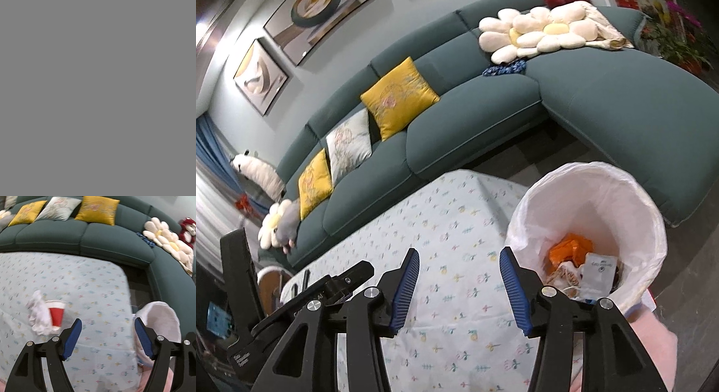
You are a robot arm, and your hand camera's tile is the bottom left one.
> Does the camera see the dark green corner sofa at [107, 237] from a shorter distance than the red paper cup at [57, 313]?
no
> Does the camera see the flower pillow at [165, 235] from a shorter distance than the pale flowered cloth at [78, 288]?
no
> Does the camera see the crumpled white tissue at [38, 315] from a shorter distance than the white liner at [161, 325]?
yes
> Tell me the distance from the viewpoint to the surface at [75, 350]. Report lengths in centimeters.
Roughly 23.6 cm.
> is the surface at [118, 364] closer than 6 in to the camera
no
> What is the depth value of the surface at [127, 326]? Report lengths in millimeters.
About 304 mm.
